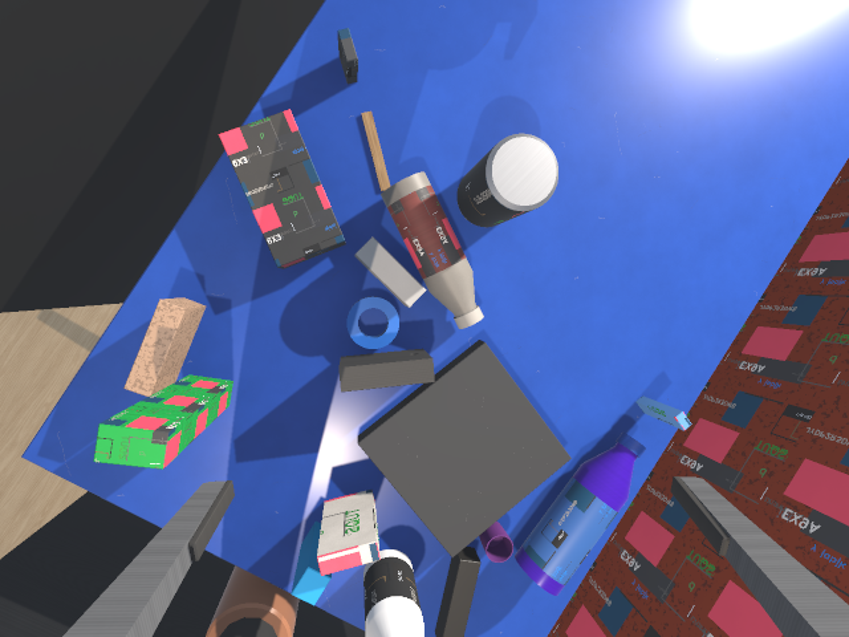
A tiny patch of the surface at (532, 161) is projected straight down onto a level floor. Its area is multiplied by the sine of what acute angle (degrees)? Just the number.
90
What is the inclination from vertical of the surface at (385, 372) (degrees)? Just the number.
90
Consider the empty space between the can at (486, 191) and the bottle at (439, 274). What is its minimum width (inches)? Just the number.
1
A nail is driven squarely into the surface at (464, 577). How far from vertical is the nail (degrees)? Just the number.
1
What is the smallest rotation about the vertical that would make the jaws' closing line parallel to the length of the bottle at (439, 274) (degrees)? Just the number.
63
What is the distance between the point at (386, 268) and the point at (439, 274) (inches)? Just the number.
2
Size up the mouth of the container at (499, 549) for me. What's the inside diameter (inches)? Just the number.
1
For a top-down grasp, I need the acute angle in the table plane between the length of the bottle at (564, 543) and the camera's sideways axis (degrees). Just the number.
52
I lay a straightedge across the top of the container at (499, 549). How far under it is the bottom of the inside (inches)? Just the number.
1
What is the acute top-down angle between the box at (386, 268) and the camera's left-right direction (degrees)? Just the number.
45
